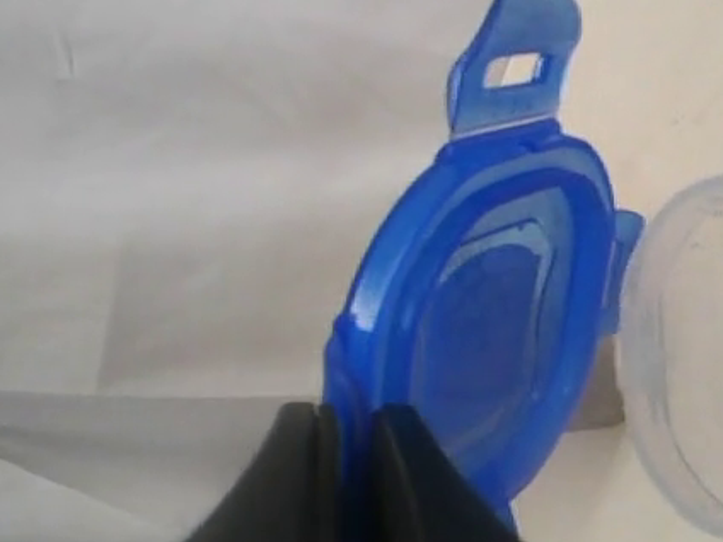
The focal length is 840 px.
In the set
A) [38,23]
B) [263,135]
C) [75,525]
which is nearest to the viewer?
[38,23]

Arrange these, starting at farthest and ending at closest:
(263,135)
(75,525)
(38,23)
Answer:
(75,525) > (263,135) > (38,23)

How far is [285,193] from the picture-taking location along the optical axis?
1.763 ft

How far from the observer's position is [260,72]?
19.37 inches

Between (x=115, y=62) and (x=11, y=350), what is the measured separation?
0.617 feet

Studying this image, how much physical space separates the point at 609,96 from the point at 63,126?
0.985 feet

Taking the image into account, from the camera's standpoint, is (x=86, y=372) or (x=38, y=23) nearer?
(x=38, y=23)

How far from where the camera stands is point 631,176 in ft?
1.437

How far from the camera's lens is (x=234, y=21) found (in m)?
0.472

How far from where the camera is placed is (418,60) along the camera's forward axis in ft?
1.721

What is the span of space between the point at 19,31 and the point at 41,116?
46 millimetres

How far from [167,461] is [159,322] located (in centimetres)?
12.4

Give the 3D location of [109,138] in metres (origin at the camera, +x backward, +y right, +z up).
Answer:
(-0.481, -0.143, 0.075)

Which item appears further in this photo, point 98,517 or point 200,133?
point 98,517

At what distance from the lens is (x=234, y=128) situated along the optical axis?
0.504 meters

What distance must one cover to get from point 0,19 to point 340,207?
0.227 meters

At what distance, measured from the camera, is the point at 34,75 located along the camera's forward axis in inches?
17.75

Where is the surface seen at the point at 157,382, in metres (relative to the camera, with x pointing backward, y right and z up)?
(-0.567, -0.138, -0.076)

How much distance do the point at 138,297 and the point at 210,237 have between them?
5.9 cm

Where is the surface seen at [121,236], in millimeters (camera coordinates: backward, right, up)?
(-508, -144, 21)

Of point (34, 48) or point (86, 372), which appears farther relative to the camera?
point (86, 372)

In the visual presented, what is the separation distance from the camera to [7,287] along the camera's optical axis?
49.5cm

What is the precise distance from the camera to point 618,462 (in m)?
0.433
